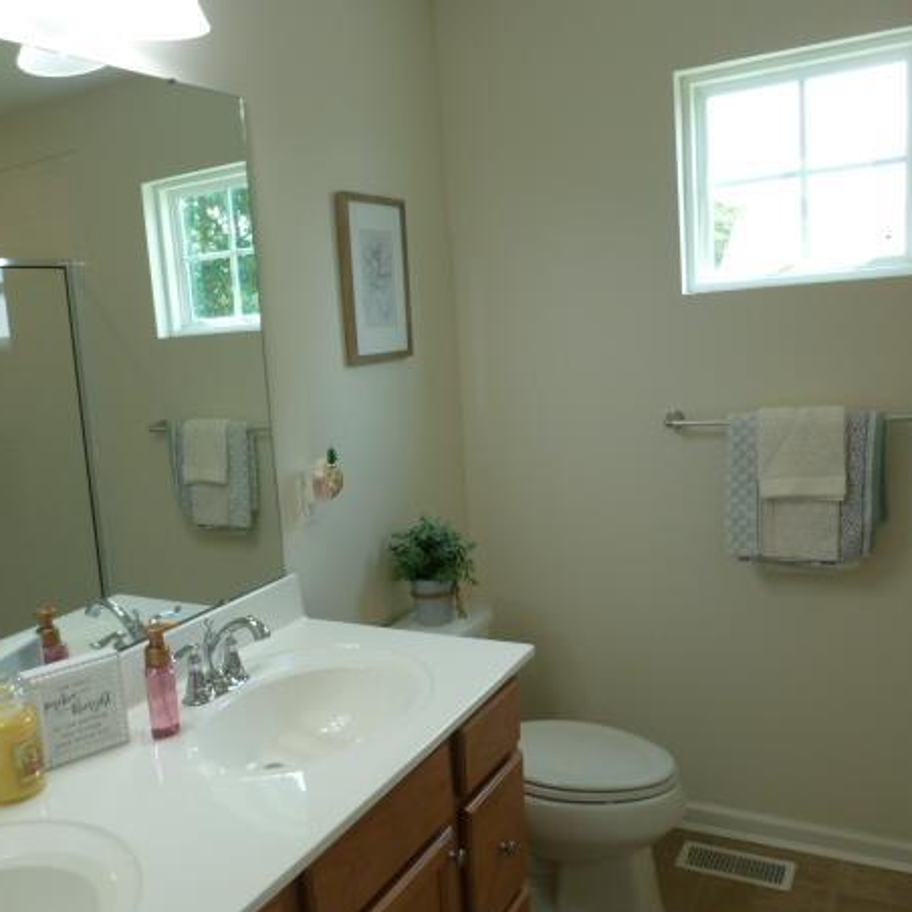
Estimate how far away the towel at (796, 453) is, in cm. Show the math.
Endpoints: (801, 406), (801, 499)
Actual size ≈ 23.6 cm
Size in the image = 499 - 406 = 93 px
Focal length ≈ 900 px
Depth = focal length · actual size / size in the image = 900 · 23.6 / 93 = 228.4 cm
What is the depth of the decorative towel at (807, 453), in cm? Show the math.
Endpoints: (801, 406), (801, 499)
Actual size ≈ 23.7 cm
Size in the image = 499 - 406 = 93 px
Depth = focal length · actual size / size in the image = 900 · 23.7 / 93 = 229.4 cm
